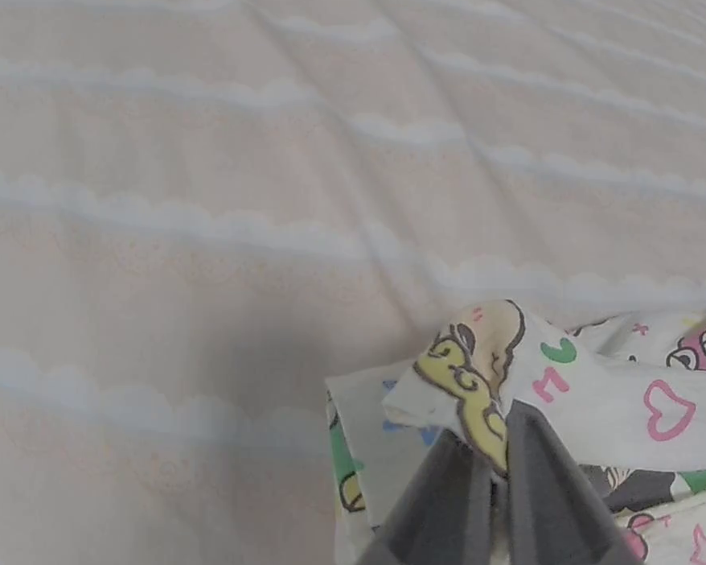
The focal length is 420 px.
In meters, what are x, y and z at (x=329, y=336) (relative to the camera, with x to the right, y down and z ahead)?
(-0.009, 0.021, 0.168)

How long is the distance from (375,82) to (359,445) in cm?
18.5

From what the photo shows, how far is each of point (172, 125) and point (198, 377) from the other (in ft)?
0.402

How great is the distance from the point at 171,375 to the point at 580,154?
23.2 cm

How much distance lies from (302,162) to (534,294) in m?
0.123

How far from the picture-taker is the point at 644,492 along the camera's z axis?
0.387 ft

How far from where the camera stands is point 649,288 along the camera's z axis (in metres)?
0.177

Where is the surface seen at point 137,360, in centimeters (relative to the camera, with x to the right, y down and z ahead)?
(-8.3, 3.1, 16.3)

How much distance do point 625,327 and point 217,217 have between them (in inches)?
7.12

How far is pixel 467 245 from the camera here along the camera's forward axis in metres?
0.183

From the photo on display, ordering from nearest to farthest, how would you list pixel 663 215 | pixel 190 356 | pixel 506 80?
pixel 190 356 < pixel 663 215 < pixel 506 80

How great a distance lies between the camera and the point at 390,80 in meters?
0.222

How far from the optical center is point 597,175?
206mm

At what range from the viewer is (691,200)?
202mm

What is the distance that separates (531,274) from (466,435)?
120 mm

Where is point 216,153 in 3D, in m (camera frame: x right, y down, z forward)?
(-0.067, -0.058, 0.199)

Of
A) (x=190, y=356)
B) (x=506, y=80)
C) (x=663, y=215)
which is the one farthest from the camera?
(x=506, y=80)

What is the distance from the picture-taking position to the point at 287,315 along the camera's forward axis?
171mm

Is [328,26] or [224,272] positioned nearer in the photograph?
[224,272]

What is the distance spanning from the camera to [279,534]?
141mm

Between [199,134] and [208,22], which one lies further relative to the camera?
[208,22]

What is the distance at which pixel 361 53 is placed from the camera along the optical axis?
23.1 cm
